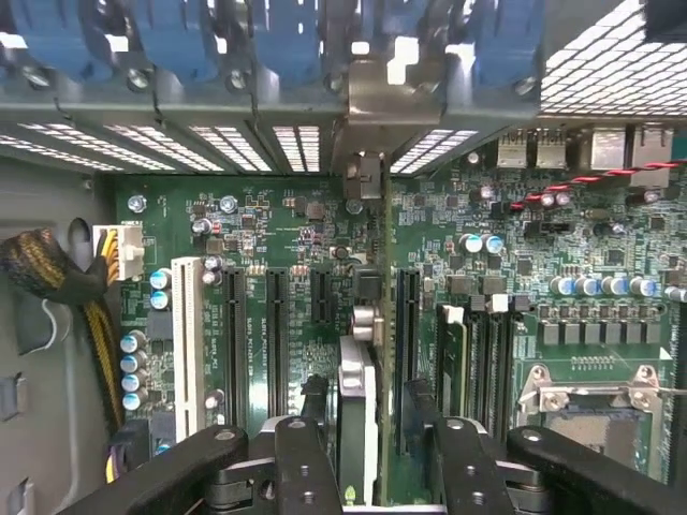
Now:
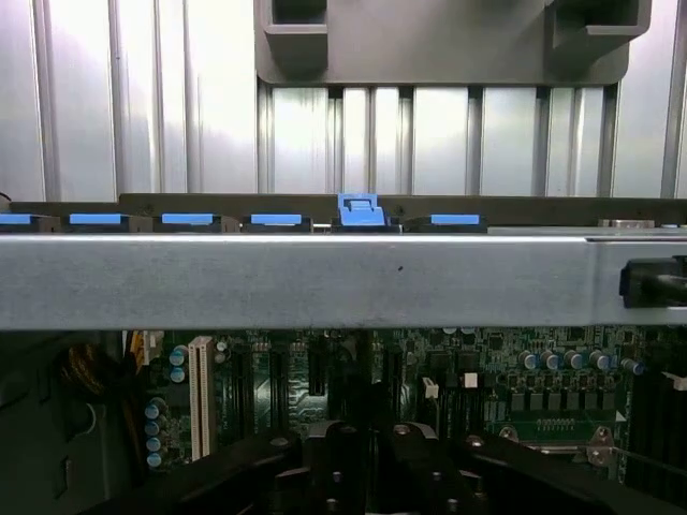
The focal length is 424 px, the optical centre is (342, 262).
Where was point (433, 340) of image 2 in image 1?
[453, 264]
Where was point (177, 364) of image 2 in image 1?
[159, 287]
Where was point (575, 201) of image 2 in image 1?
hidden
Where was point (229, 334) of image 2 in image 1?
[219, 253]
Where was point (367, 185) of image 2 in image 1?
hidden
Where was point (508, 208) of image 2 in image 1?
hidden
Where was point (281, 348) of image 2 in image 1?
[280, 268]
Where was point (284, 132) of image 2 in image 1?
hidden
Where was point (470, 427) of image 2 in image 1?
[497, 367]
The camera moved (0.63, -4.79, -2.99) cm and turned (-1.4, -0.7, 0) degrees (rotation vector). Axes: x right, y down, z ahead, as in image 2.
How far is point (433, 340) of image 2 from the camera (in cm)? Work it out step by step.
In image 1: (453, 264)
Lens distortion: small
With the camera's turn undone = (453, 264) rotated by (1.4, 0.7, 0) degrees = (459, 254)
Disparity in y = 254 - 340 = -86 px
Pixels from centre = 254 - 262 = -8 px
Depth = (focal length · move down - pixels from centre · move ahead) / disparity = (424 · (-4.79) - (-8) · (-2.99)) / (-86) = (-2030.96 - 23.92) / (-86) = -2054.88 / (-86) = 23.9 cm
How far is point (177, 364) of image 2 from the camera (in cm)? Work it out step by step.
In image 1: (159, 287)
Lens distortion: small
With the camera's turn undone = (159, 287) rotated by (1.4, 0.7, 0) degrees = (165, 277)
Disparity in y = 277 - 364 = -87 px
Pixels from centre = 277 - 262 = 15 px
Depth = (focal length · move down - pixels from centre · move ahead) / disparity = (424 · (-4.79) - 15 · (-2.99)) / (-87) = (-2030.96 - (-44.85)) / (-87) = -1986.11 / (-87) = 22.8 cm
